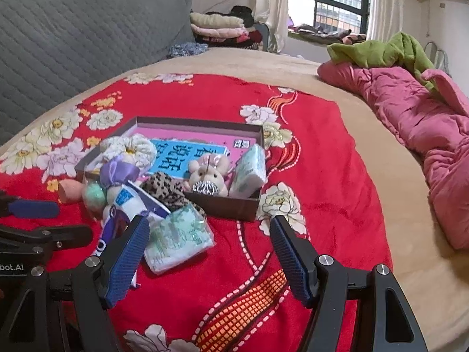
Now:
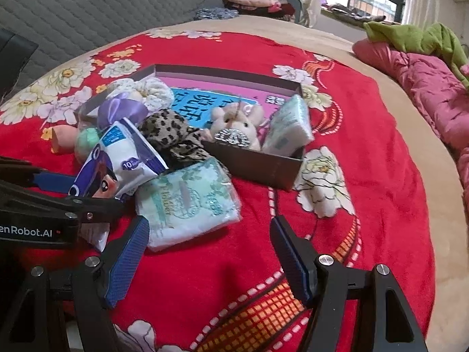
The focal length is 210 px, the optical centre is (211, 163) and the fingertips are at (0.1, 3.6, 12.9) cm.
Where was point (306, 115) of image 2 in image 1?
[262, 161]
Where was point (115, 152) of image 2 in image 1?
[129, 209]
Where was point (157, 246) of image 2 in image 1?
[160, 270]
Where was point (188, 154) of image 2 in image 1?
[174, 202]
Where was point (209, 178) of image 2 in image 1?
[189, 219]
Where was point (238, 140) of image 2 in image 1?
[209, 190]
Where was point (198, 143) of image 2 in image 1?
[181, 194]
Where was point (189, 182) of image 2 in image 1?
[175, 223]
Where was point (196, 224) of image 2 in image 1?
[184, 252]
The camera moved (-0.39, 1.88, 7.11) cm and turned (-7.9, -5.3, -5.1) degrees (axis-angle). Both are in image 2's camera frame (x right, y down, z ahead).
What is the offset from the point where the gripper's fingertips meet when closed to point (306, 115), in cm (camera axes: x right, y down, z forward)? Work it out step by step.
Match in image 1: (262, 161)
Lens distortion: too large to triangulate
Depth by eye ≈ 20.1 cm
Right of the camera ≈ 10.1 cm
Down from the camera ≈ -5.1 cm
Offset = (right, down, depth) − fingertips = (10.1, -5.1, 20.1) − (0.1, 3.6, 12.9) = (10.0, -8.7, 7.2) cm
Between the fingers? no
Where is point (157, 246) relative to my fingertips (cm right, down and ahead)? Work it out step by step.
Match in image 1: (160, 270)
Lens distortion: too large to triangulate
Depth by eye ≈ 14.2 cm
Right of the camera ≈ -3.9 cm
Down from the camera ≈ 6.1 cm
Offset = (right, down, depth) − fingertips = (-3.9, 6.1, 14.2) − (0.1, 3.6, 12.9) = (-4.0, 2.5, 1.3) cm
Between the fingers? no
